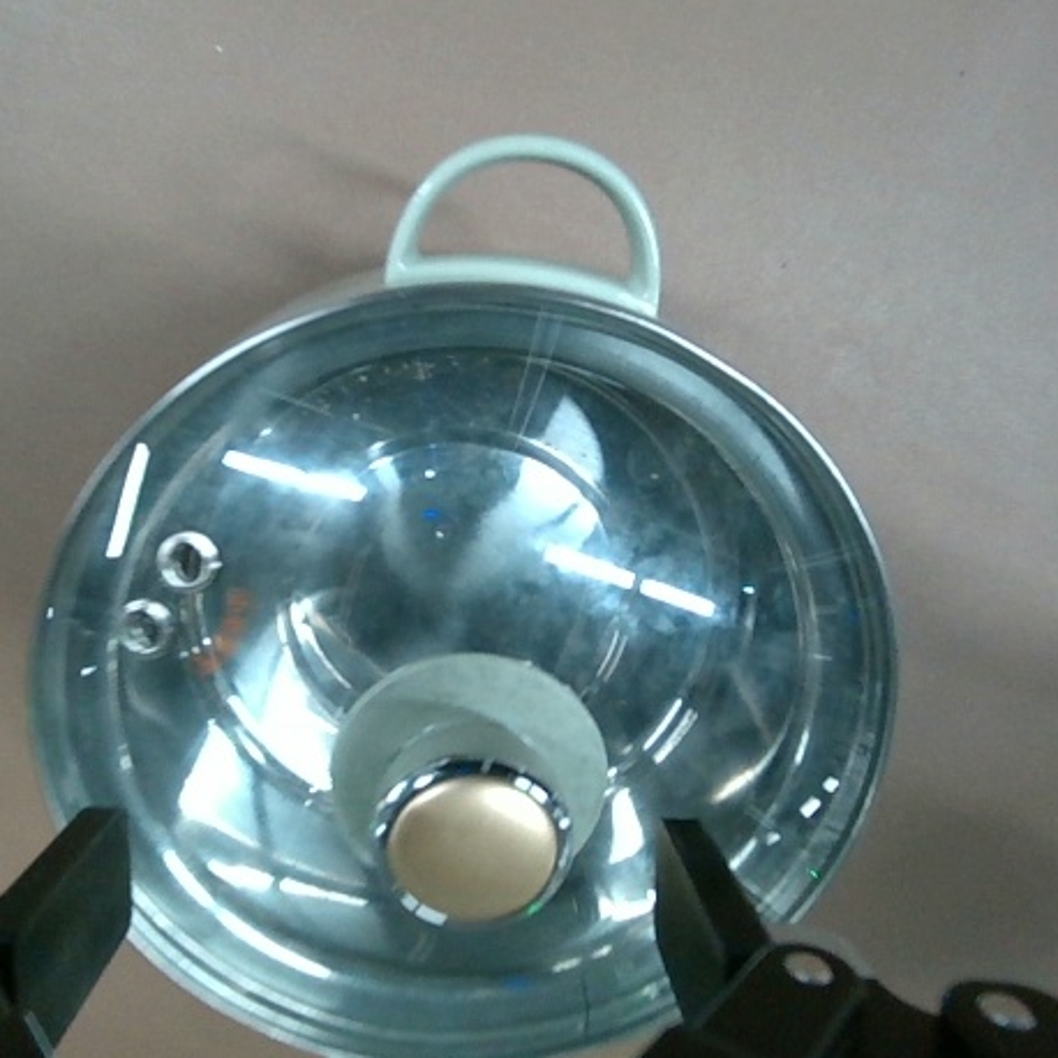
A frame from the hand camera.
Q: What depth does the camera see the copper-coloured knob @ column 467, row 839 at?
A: 19.2cm.
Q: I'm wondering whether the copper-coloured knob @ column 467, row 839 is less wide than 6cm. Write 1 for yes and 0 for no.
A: 1
